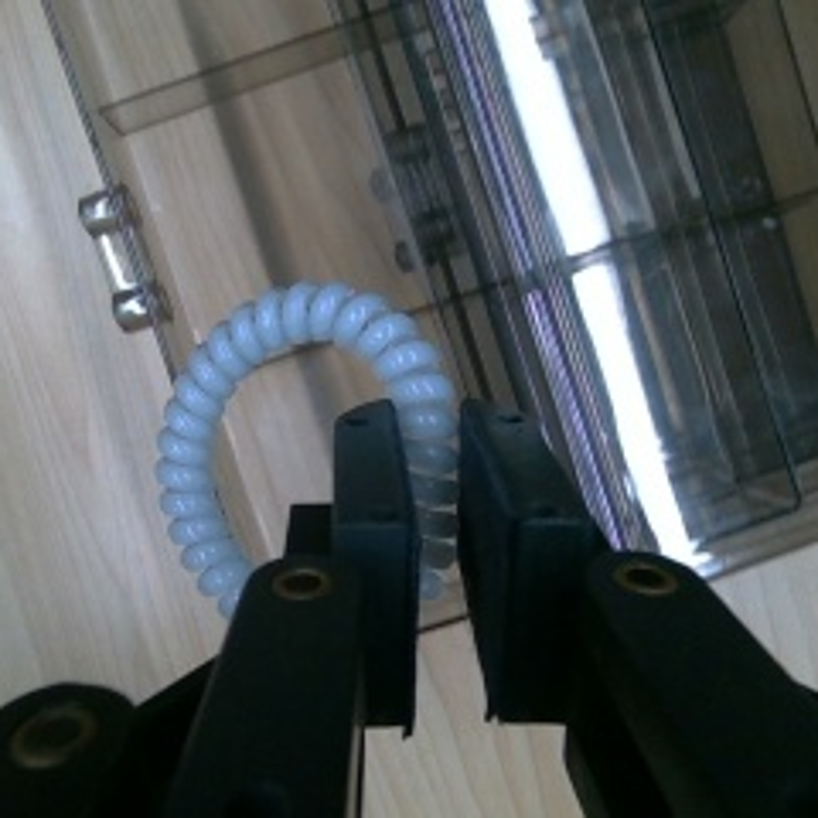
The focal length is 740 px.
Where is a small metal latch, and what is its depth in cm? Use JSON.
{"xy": [107, 209], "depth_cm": 17.9}
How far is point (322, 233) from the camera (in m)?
0.266
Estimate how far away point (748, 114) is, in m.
0.264
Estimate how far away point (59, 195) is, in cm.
26.1
